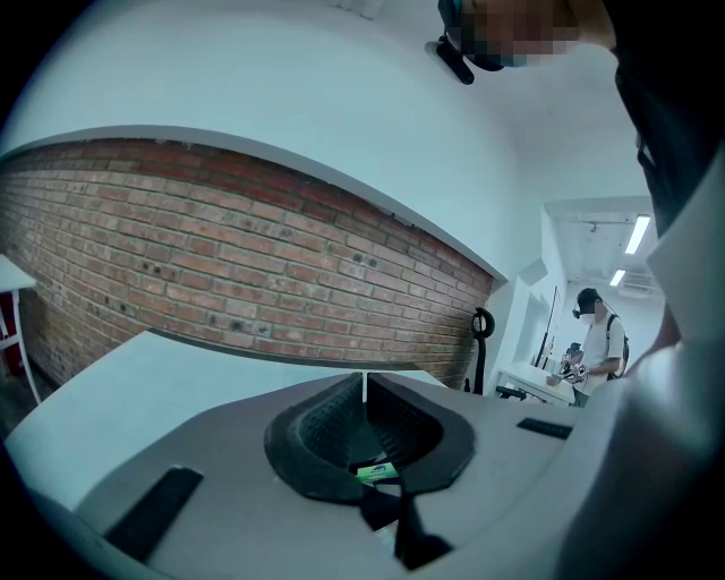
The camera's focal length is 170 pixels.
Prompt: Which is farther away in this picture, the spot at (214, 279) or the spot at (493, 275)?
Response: the spot at (493, 275)

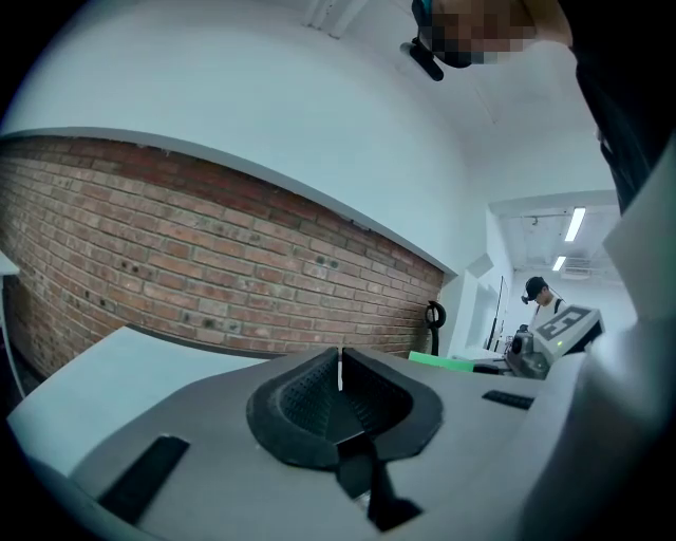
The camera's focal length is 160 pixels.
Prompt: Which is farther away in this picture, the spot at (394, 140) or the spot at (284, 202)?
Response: the spot at (394, 140)

